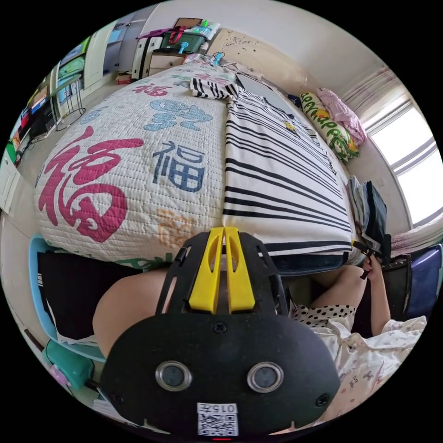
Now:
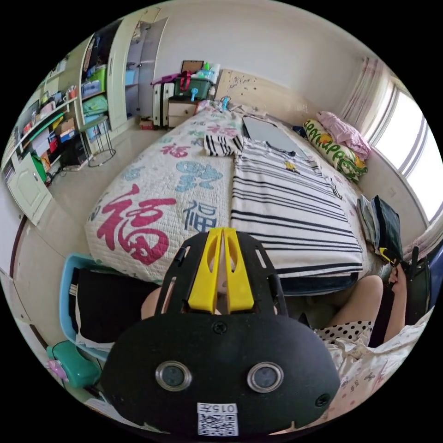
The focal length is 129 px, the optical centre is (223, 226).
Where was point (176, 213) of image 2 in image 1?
[141, 159]
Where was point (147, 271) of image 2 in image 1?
[103, 250]
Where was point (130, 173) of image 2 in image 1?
[88, 115]
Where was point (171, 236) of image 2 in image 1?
[131, 193]
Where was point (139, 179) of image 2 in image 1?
[96, 120]
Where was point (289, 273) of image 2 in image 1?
[295, 249]
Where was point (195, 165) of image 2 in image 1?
[176, 104]
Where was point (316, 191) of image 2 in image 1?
[316, 159]
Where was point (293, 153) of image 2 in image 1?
[292, 116]
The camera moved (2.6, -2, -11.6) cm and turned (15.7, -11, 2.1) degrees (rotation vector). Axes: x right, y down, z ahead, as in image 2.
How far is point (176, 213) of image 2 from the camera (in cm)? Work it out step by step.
In image 1: (141, 159)
Lens distortion: too large to triangulate
Depth: about 33.7 cm
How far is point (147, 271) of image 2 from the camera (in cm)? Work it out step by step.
In image 1: (103, 250)
Lens distortion: too large to triangulate
Depth: about 31.0 cm
